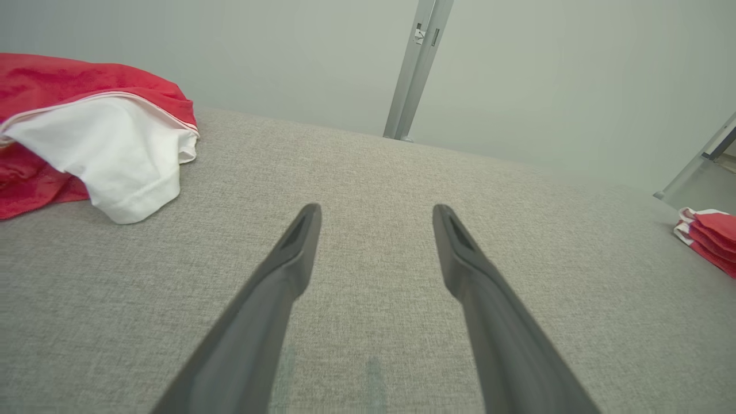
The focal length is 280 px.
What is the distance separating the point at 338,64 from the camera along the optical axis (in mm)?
622

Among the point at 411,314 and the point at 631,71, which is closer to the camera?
the point at 411,314

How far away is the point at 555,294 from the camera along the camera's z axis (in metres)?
0.222

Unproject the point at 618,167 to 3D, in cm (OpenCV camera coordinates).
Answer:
(78.4, -9.2, 84.5)

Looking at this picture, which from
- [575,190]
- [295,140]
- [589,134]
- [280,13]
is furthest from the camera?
[589,134]

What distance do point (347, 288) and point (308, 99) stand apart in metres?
0.575

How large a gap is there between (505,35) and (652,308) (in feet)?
1.967

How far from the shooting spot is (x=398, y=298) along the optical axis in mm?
189

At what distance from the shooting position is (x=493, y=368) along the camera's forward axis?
2.29 inches

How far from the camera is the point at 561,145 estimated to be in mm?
789

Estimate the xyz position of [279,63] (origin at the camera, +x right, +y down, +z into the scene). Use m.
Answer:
(-0.194, -0.295, 0.611)

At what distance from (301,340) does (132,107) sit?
0.726ft

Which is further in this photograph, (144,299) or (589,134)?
(589,134)

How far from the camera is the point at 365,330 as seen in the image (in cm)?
16.7

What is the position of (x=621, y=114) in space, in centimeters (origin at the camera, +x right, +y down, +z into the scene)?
(69.8, -22.6, 74.1)

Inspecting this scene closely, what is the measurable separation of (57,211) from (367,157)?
0.272 metres

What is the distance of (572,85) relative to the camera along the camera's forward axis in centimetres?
69.0

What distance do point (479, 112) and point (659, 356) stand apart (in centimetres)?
62.8

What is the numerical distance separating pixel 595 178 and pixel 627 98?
16.55 inches

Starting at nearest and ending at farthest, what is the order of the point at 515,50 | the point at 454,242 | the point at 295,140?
the point at 454,242 < the point at 295,140 < the point at 515,50

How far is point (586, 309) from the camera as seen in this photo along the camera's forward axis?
21.7 centimetres

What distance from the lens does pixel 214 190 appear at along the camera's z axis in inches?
9.08

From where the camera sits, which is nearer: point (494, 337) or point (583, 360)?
point (494, 337)
